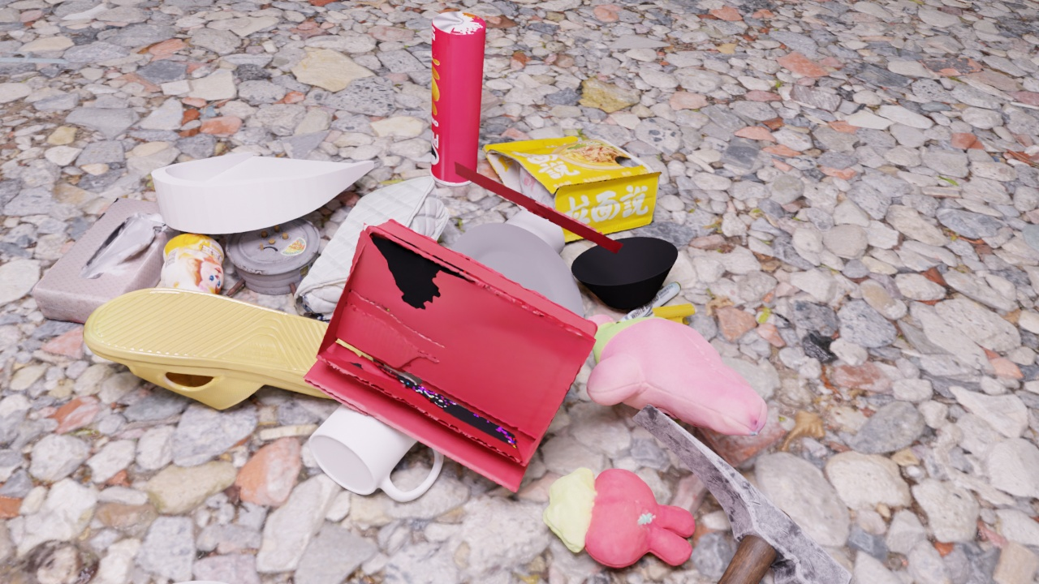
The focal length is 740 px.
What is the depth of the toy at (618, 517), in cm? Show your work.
Edges: (543, 517), (694, 520)
Physical size across the view ~ 13.2 cm
Size in pixels = sqrt((694 - 543)**2 + (520 - 517)**2) = 151 px
Distance from the camera = focal length * physical size / size in pixels = 740 * 13.2 / 151 = 64.7 cm
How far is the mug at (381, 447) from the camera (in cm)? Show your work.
Edges: (314, 431), (428, 489)
Physical size across the view ~ 11.8 cm
Size in pixels = sqrt((428 - 314)**2 + (489 - 431)**2) = 128 px
Distance from the camera = focal length * physical size / size in pixels = 740 * 11.8 / 128 = 68.2 cm
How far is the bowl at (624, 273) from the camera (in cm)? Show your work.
Edges: (571, 264), (674, 264)
Physical size across the view ~ 12.0 cm
Size in pixels = 674 - 571 = 103 px
Distance from the camera = focal length * physical size / size in pixels = 740 * 12.0 / 103 = 86.2 cm
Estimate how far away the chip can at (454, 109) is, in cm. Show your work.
Edges: (458, 10), (458, 185)
Physical size across the view ~ 23.2 cm
Size in pixels = 185 - 10 = 175 px
Distance from the camera = focal length * physical size / size in pixels = 740 * 23.2 / 175 = 98.1 cm
